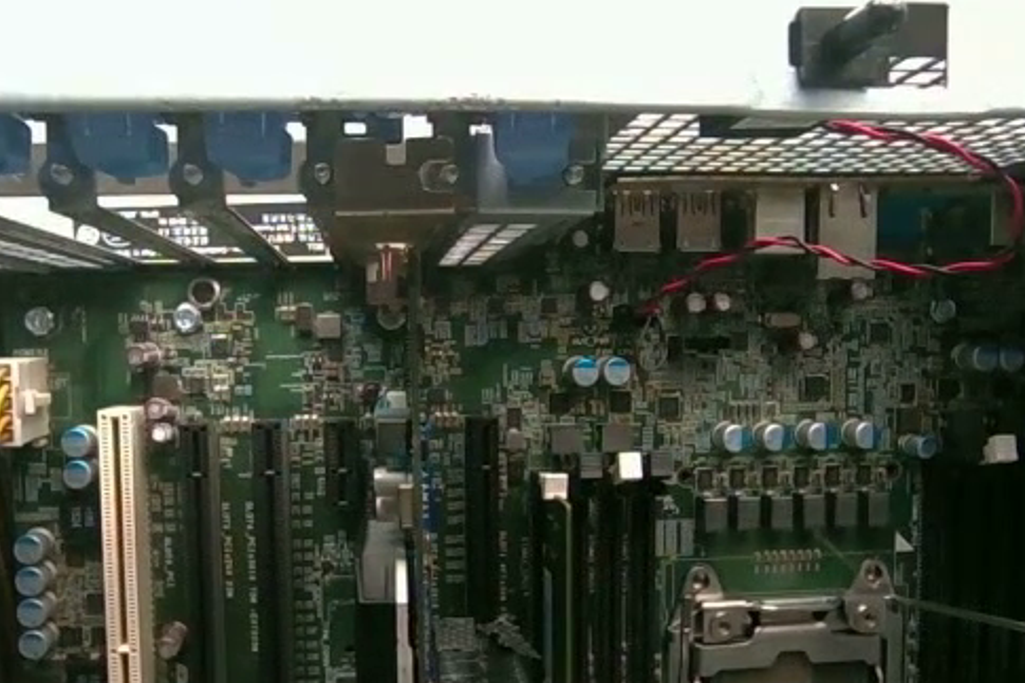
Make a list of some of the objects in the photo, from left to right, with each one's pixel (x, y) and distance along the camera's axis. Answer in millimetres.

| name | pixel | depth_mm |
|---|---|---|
| blue capacitor | [30, 612] | 235 |
| blue capacitor | [32, 580] | 235 |
| blue capacitor | [34, 546] | 235 |
| blue capacitor | [36, 643] | 235 |
| blue capacitor | [79, 440] | 234 |
| blue capacitor | [79, 474] | 233 |
| black expansion slot | [482, 483] | 244 |
| blue capacitor | [616, 371] | 242 |
| blue capacitor | [814, 436] | 248 |
| blue capacitor | [856, 434] | 249 |
| blue capacitor | [922, 447] | 253 |

